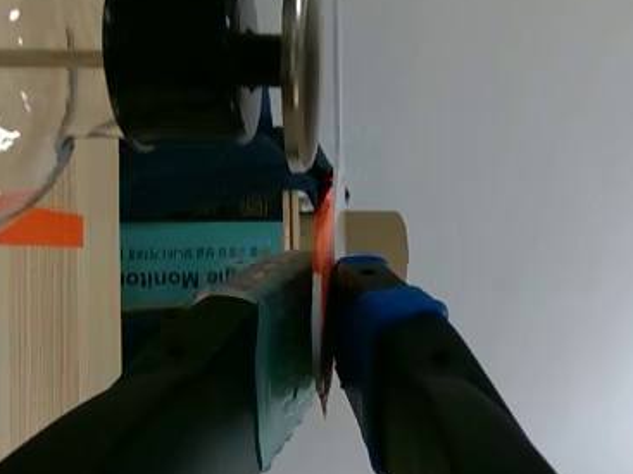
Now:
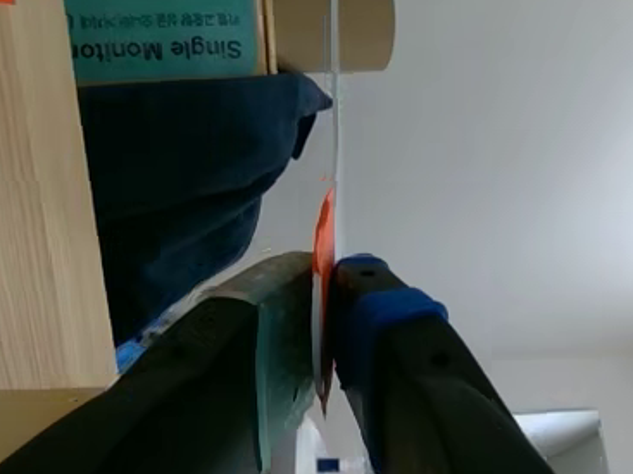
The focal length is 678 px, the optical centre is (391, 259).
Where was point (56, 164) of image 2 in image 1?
[96, 384]
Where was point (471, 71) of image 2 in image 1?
[480, 286]
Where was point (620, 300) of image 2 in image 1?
out of view
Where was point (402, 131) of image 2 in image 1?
hidden
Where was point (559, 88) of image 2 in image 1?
[564, 302]
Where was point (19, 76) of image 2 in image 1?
[77, 308]
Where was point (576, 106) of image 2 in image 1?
[582, 317]
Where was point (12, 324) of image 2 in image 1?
out of view
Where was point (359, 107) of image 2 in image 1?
hidden
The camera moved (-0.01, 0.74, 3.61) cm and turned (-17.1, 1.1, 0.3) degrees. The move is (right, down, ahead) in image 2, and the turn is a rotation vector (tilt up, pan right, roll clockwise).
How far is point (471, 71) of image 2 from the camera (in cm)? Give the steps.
Match in image 1: (480, 286)
Lens distortion: small
With the camera's turn undone = (480, 286) rotated by (17.1, -1.1, -0.3) degrees = (469, 79)
Shift in y = 79 - 71 = 8 px, too small to triangulate
Depth ≈ 116.2 cm
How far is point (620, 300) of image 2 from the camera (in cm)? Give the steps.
Match in image 1: out of view, so can't triangulate
Depth ≈ 206.5 cm
